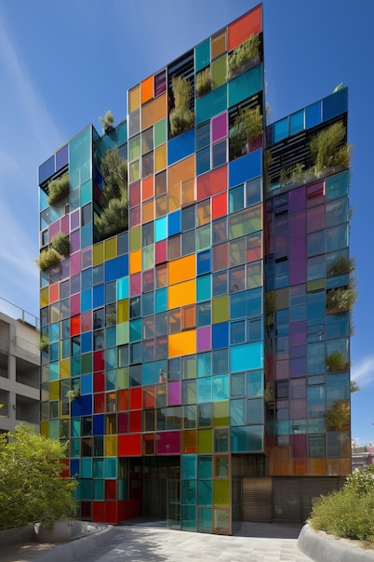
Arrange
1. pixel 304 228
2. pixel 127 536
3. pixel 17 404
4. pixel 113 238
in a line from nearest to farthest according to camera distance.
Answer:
pixel 127 536 < pixel 304 228 < pixel 113 238 < pixel 17 404

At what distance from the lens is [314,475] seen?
20.4 m

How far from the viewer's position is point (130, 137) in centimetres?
2745

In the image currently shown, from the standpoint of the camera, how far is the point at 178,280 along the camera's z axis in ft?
78.1

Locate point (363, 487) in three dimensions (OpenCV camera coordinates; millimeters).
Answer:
(5784, 6761, 14039)

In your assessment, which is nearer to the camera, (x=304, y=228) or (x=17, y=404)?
(x=304, y=228)

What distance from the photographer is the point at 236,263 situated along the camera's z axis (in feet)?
72.4

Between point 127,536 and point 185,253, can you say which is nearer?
point 127,536

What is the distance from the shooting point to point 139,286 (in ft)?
83.3

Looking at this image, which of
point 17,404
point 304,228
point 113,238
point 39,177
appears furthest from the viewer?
point 17,404

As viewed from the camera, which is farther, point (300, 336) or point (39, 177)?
point (39, 177)

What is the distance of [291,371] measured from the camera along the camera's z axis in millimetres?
22152

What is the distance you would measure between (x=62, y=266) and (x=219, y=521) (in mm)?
18667

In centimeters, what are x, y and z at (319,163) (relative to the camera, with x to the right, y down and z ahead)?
(700, -621, 2262)

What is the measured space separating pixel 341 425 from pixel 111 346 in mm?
13515

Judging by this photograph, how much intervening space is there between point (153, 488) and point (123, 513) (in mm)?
2355

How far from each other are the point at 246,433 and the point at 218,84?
18.5 metres

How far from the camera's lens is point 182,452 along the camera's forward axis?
2168cm

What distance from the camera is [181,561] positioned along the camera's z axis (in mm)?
13894

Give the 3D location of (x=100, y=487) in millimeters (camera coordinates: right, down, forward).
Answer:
(-4907, 11748, 24376)

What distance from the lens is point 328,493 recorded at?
64.0 feet

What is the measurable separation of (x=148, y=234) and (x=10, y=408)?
2255 cm

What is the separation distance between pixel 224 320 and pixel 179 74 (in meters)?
15.2
